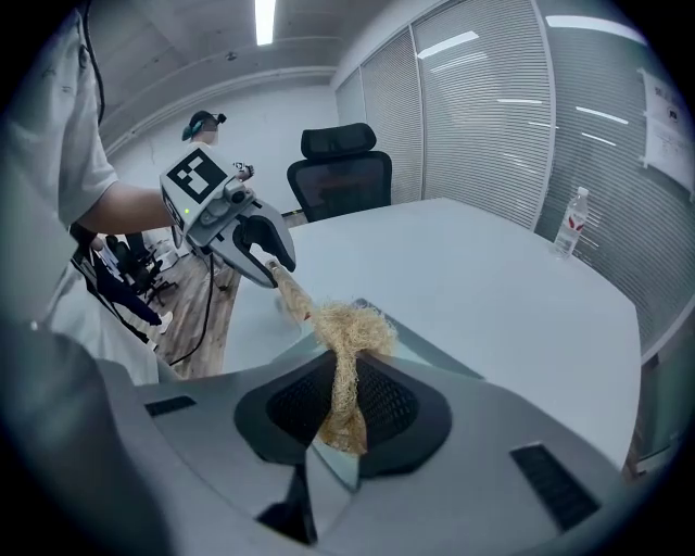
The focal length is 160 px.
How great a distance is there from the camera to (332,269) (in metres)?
0.36

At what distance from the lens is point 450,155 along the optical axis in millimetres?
950

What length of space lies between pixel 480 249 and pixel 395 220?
0.28 m

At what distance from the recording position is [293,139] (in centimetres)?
224.0

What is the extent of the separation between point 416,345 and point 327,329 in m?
0.14

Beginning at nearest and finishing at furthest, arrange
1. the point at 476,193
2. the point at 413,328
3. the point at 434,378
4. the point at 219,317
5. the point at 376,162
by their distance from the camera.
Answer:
the point at 434,378
the point at 413,328
the point at 376,162
the point at 476,193
the point at 219,317

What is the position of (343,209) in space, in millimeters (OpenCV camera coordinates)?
(-21, -297, 707)

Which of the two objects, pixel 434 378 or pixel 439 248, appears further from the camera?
pixel 439 248

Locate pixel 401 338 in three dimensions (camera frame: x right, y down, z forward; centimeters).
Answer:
(7.1, 8.5, 20.8)

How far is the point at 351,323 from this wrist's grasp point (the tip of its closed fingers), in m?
0.02

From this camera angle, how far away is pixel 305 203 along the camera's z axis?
0.65 metres

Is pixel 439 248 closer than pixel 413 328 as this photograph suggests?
No

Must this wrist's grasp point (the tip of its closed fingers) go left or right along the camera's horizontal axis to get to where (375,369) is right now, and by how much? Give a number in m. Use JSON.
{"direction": "right", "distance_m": 0.022}

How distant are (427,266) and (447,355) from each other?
0.21 m

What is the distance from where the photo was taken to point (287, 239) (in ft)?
0.73

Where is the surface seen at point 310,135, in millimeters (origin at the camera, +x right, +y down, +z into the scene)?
(-149, -545, 517)

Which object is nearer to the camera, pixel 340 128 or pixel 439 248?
pixel 439 248

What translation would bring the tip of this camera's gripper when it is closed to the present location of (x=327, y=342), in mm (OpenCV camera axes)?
(-8, -4, 8)

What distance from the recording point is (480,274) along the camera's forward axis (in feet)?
0.94

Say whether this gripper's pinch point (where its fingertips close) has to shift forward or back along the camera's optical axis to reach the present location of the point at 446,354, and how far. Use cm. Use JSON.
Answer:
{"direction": "forward", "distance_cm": 5.1}

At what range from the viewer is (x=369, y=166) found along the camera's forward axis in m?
0.65

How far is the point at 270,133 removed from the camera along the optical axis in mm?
2062

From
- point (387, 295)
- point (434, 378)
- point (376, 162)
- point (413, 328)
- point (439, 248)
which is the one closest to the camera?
point (434, 378)

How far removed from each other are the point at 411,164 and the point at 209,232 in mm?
1741

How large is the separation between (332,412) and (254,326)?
0.23 m

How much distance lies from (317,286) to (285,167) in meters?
3.02

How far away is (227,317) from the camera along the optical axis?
1.12 m
